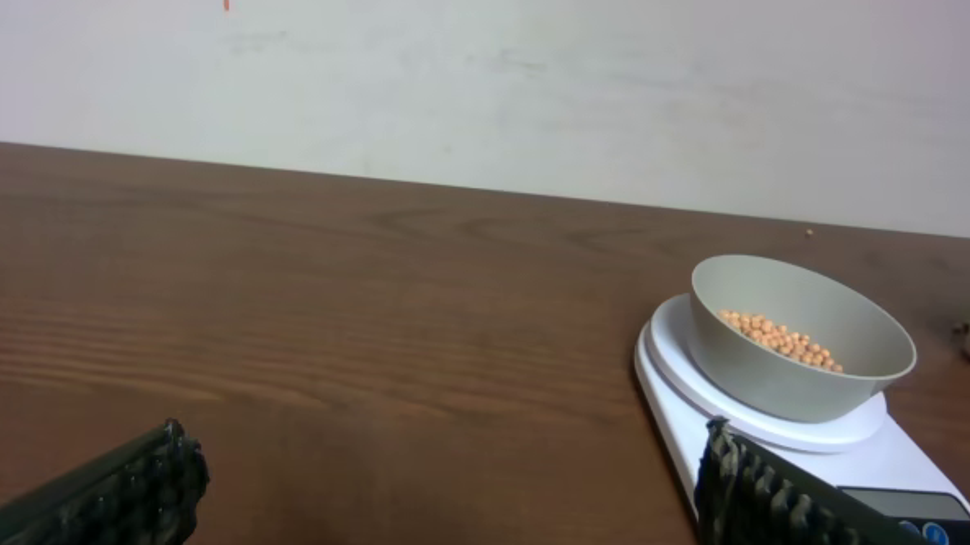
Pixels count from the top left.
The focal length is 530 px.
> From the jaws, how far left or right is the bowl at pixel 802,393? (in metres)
Should be 0.179 m right.
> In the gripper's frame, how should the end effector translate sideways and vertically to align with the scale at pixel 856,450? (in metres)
Move the gripper 0.229 m right and 0.151 m down.
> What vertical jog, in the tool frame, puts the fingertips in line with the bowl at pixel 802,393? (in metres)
The up/down move of the end effector in its own frame that lines it up with the bowl at pixel 802,393 is 0.103 m down.
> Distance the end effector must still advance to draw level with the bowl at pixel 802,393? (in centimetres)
14.7 cm.
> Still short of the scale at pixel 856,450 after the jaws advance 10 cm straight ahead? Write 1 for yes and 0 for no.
1
